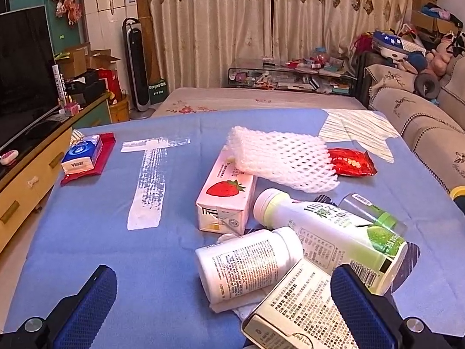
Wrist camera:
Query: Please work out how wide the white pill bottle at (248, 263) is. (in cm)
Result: 4.6 centimeters
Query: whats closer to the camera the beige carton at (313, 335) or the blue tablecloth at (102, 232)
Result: The beige carton
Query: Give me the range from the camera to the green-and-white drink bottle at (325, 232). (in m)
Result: 0.195 meters
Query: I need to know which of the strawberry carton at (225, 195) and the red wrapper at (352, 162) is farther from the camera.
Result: The red wrapper
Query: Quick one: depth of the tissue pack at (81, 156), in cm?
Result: 36.1 centimeters
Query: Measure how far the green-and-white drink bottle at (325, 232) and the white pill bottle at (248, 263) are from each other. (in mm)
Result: 65 millimeters
